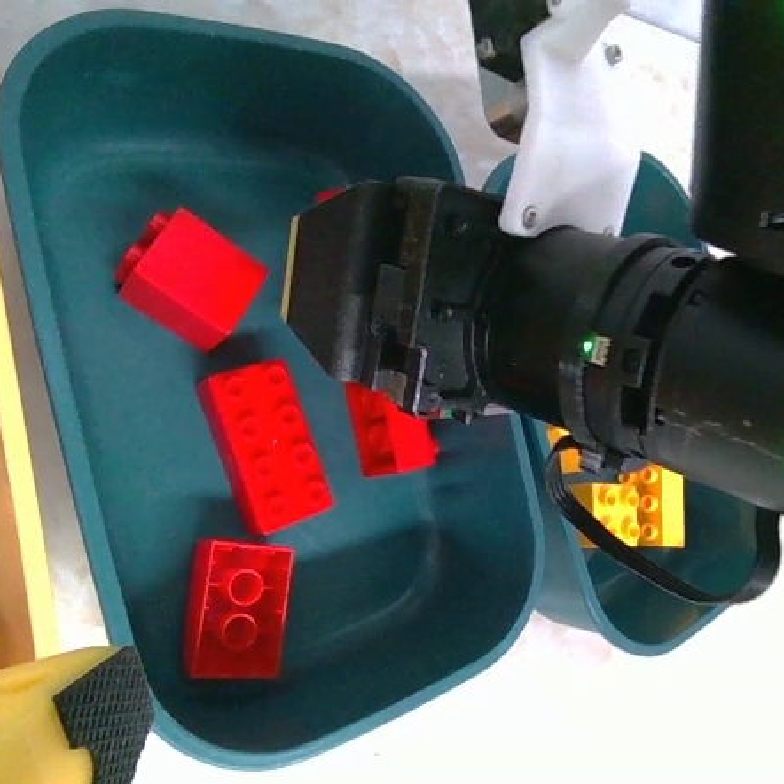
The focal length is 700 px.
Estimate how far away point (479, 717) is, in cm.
34.1
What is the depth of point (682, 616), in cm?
35.3
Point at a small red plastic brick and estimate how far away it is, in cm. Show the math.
Location: (252, 408)
Edge pixels: (239, 370), (293, 522)
Apparent size = √((293 − 239)² + (522 − 370)²) = 161 px
Physical size ≈ 6.3 cm
Distance = focal length × physical size ÷ apparent size = 700 × 6.3 ÷ 161 = 27.4 cm
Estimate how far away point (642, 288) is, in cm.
16.1
